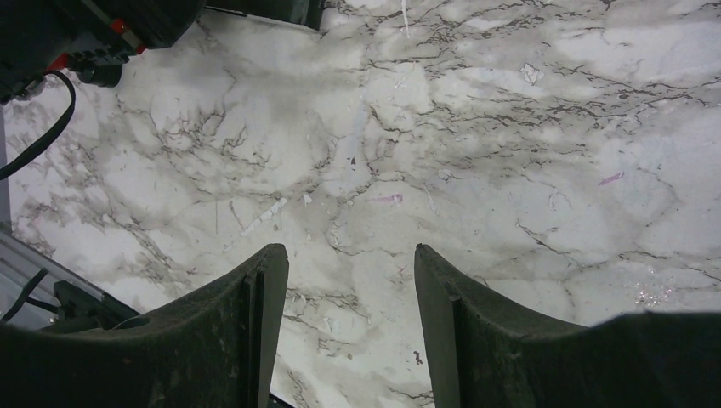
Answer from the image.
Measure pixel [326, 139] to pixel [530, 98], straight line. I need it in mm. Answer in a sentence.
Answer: I'd say 127 mm.
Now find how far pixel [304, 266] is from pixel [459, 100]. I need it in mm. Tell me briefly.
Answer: roughly 158 mm
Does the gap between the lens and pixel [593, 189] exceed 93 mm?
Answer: Yes
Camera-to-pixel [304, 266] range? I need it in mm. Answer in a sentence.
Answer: It's roughly 275 mm from the lens.
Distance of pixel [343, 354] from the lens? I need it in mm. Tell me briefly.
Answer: Roughly 270 mm.
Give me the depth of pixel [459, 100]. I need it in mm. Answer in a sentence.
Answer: It's 207 mm away.
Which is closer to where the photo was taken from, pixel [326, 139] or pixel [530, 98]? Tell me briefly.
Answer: Pixel [530, 98], by the look of it.
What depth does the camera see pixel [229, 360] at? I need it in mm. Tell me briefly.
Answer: 86 mm.
